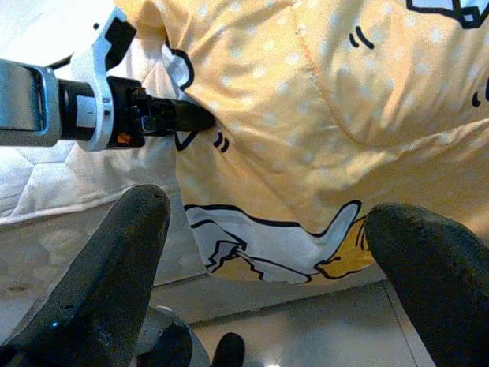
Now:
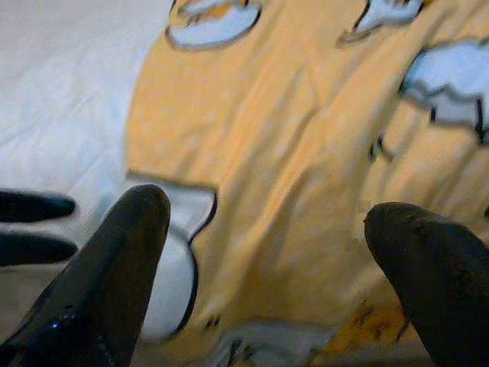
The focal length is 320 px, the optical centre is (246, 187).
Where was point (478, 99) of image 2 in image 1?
out of view
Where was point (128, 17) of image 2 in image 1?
out of view
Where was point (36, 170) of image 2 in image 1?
hidden
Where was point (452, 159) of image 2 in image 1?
[442, 44]
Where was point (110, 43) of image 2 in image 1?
out of view
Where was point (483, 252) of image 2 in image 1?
on the gripper
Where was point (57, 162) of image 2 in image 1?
hidden
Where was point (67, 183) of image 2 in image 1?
hidden
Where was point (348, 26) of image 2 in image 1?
out of view
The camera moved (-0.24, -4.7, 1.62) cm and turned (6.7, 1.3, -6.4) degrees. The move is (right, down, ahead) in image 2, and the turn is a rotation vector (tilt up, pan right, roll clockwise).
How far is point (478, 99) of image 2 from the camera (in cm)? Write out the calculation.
Match in image 1: out of view, so can't triangulate
Estimated depth ≈ 28.0 cm
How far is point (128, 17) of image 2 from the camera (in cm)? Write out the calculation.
Match in image 1: out of view, so can't triangulate
Estimated depth ≈ 63.1 cm
